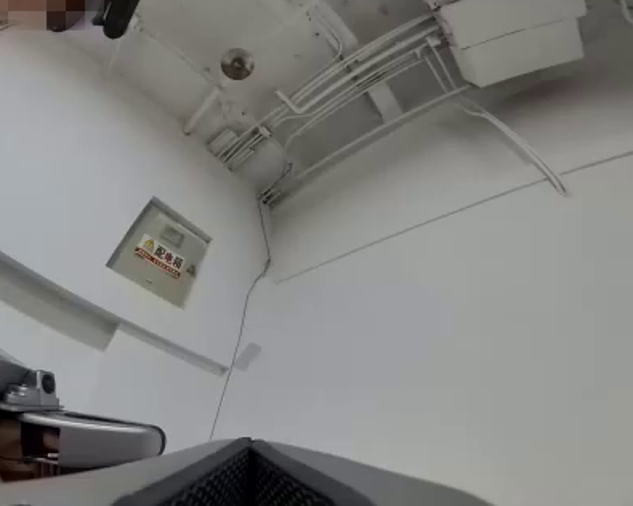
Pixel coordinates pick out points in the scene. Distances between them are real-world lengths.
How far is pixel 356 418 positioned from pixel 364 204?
1.254 metres

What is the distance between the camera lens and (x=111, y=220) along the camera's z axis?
3.304 feet

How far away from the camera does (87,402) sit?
58.4 centimetres

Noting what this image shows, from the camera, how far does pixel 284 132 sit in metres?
1.946

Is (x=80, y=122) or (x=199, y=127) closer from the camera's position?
(x=80, y=122)

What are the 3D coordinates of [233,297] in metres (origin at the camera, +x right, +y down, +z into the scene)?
(-0.528, 0.273, 1.473)

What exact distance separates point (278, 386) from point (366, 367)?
476 millimetres

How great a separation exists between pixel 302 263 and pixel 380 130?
1.162m

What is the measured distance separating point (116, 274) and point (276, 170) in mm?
1577

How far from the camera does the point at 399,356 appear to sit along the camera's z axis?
35.56 inches

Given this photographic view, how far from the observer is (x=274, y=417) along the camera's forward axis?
3.211 feet

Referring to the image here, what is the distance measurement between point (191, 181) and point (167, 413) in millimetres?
1534

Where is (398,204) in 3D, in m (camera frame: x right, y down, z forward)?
(0.471, -0.286, 1.459)

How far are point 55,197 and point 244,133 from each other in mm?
1423

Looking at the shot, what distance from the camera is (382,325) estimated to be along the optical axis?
1.035 m

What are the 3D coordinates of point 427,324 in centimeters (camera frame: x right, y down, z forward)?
(44.4, 25.9, 93.1)

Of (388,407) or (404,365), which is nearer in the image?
(388,407)

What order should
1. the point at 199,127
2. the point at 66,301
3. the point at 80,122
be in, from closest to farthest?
1. the point at 66,301
2. the point at 80,122
3. the point at 199,127

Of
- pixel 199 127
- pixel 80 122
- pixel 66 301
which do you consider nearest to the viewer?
pixel 66 301

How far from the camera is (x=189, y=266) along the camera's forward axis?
1.334 m

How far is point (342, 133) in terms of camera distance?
2016 mm

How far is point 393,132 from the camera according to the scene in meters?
1.862
